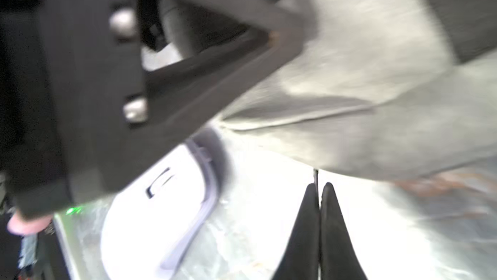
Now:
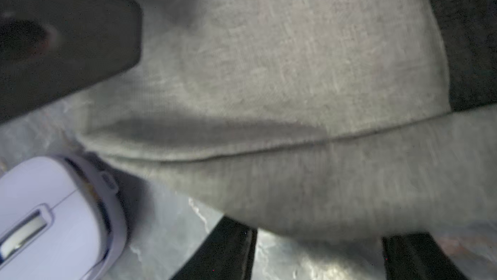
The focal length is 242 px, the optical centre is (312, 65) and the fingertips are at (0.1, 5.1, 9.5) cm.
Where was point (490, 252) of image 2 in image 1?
[482, 184]
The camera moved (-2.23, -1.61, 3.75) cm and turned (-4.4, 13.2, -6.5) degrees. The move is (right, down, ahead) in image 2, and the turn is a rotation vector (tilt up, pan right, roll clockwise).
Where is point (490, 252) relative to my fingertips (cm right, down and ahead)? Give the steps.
Match in image 1: (482, 184)
Lens distortion: small
Corrected for the turn = (482, 184) rotated by (4.4, -13.2, 6.5) degrees = (394, 163)
Shift in x = 394 − 490 = -96 px
Pixels from centre = 394 − 312 = 82 px
Depth = (focal length × move right − pixels from centre × move ahead) / shift = (242 × (-2.23) − 82 × 3.75) / (-96) = (-539.66 − 307.5) / (-96) = -847.16 / (-96) = 8.8 cm
Right of the camera ≈ 6.5 cm
Down from the camera ≈ 6.4 cm
From the fingertips = (right, down, depth) − fingertips = (6.5, 6.4, 8.8) − (0.1, 5.1, 9.5) = (6.4, 1.3, -0.7) cm
If I closed now, would that point be between the fingertips? no
